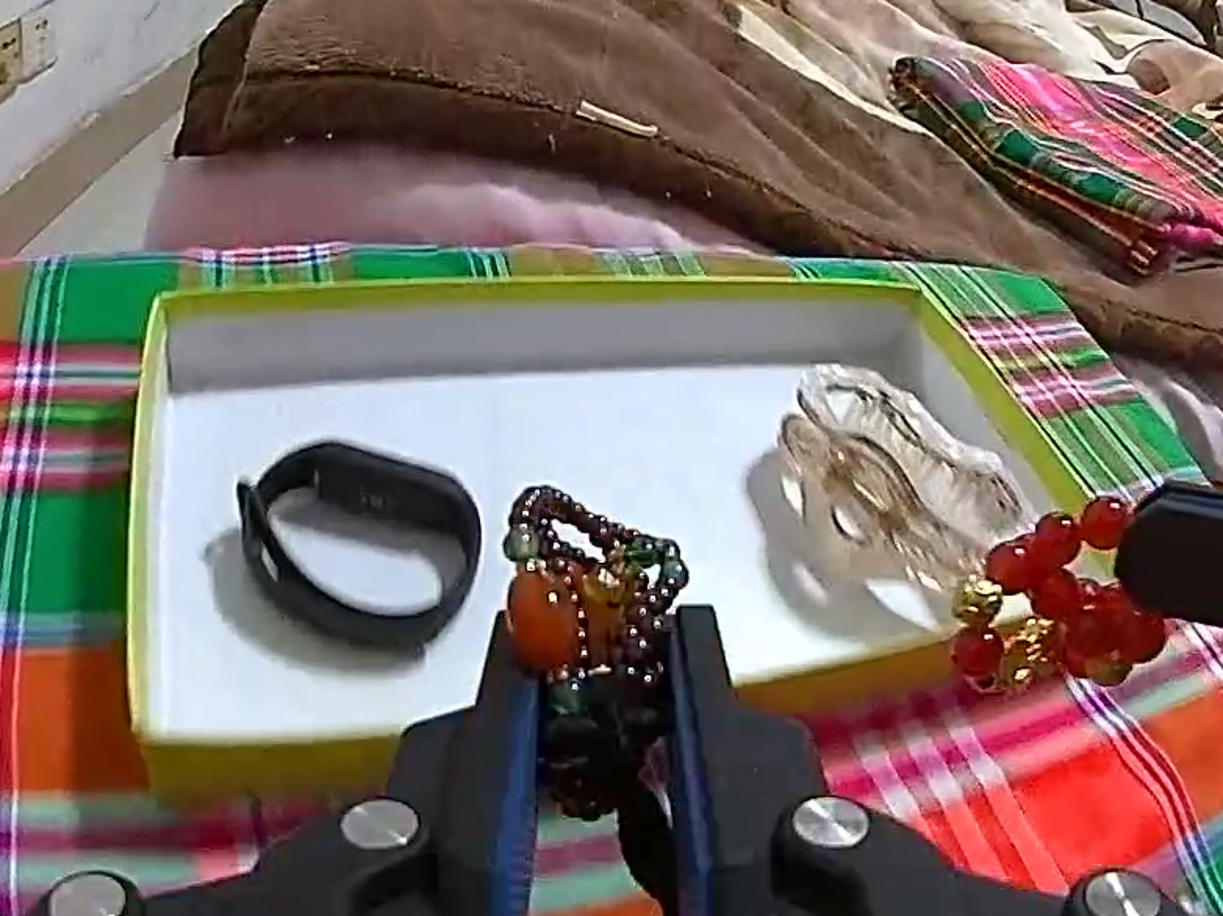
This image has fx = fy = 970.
Measured across, the black wristband at 357,482 comes to 0.064 metres.
From the camera's viewpoint, the farther of the brown blanket at 574,36 and the black wristband at 357,482 is the brown blanket.
